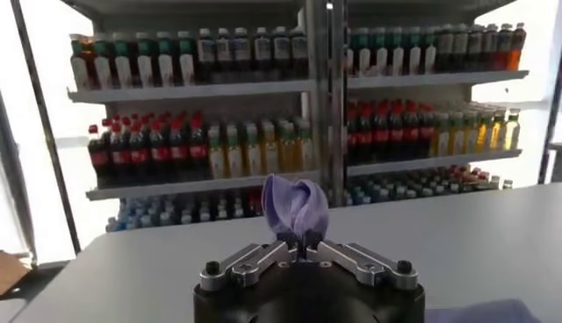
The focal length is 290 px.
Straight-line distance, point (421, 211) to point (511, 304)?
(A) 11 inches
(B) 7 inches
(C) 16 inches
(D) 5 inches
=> (A)
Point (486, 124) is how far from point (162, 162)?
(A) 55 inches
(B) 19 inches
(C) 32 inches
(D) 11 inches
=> (A)
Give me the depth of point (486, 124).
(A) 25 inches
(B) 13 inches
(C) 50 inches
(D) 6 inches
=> (C)
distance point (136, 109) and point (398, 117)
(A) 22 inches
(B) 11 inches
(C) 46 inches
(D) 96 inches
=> (C)
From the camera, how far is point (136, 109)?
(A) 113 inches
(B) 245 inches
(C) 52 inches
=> (C)
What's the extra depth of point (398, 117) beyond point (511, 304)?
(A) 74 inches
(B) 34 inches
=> (B)
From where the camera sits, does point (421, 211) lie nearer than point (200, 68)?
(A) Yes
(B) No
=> (A)
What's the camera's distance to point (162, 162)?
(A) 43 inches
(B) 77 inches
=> (A)
